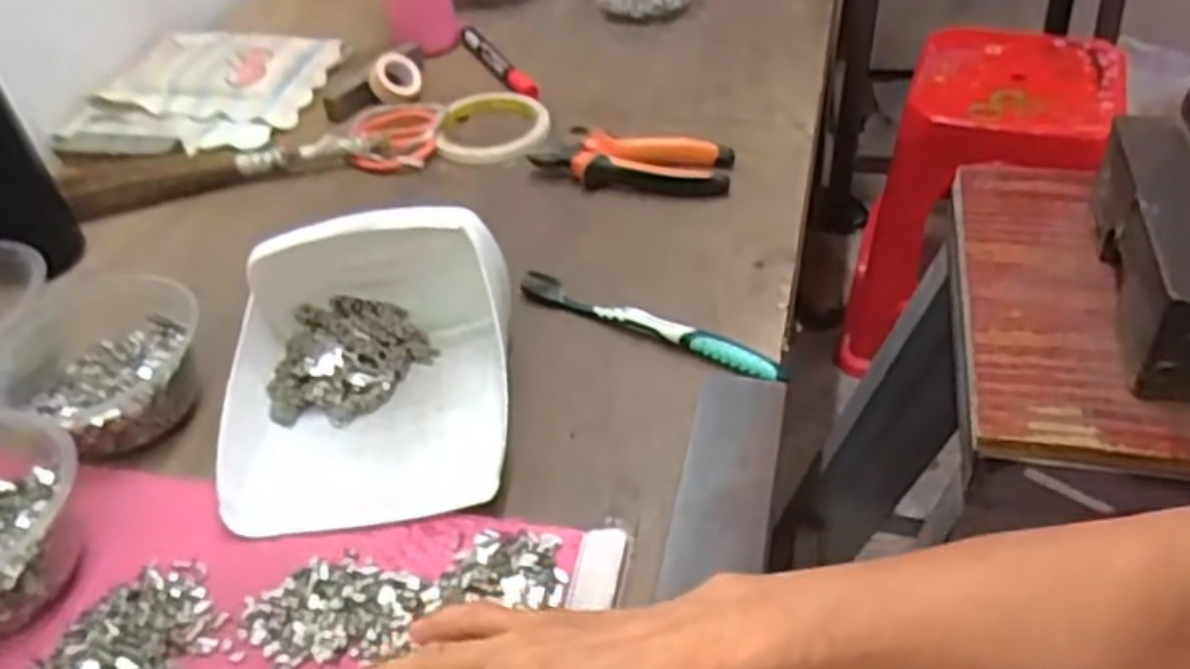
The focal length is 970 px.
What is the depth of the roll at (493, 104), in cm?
79.1
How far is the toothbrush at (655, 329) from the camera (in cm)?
60.0
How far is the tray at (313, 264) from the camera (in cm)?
53.1
